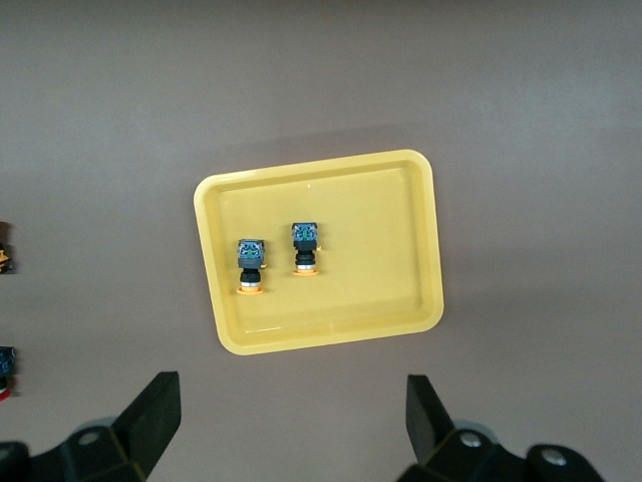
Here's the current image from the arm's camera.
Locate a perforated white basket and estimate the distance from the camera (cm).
The camera can't see the perforated white basket from here.

How far is the yellow tray seen at (402, 301) from where the picture was taken?
The camera is 59.4 centimetres from the yellow tray seen at (402, 301).

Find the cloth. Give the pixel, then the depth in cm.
I can't see the cloth here.

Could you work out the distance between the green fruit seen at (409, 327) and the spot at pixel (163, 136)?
No green fruit in view, so I can't say.

